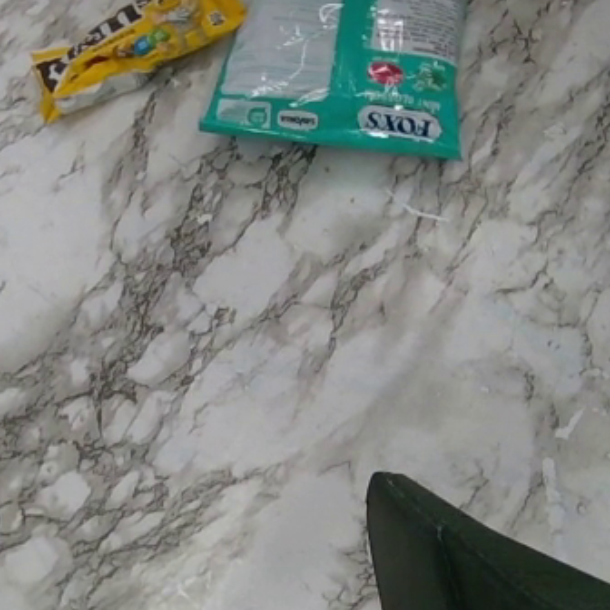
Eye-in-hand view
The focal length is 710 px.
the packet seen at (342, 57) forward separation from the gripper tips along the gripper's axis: 0.29 m.
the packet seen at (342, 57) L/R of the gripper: Right.
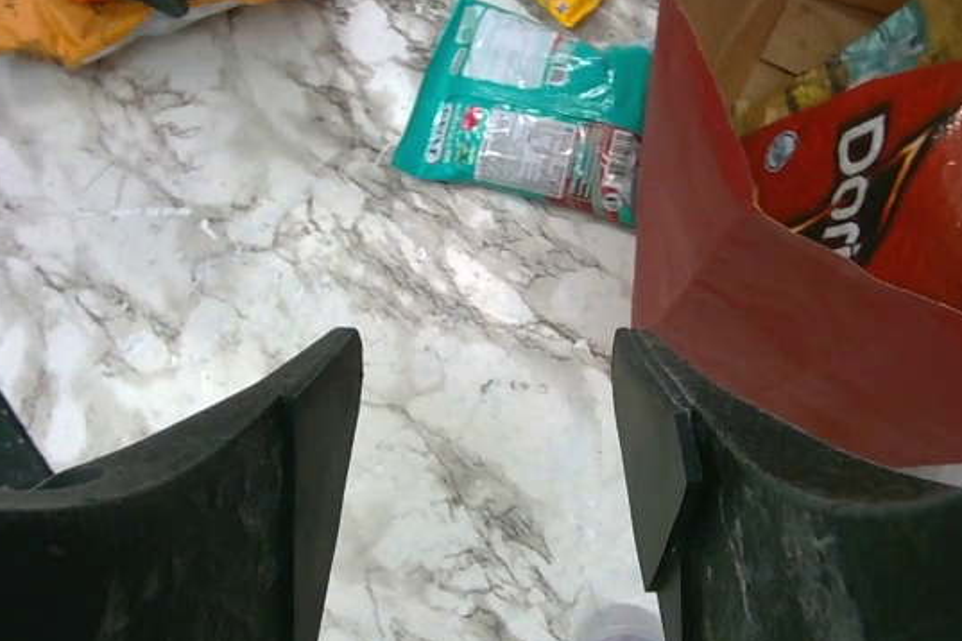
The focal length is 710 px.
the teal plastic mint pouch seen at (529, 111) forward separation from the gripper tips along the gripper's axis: 0.28 m.
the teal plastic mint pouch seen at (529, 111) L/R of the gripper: Right.
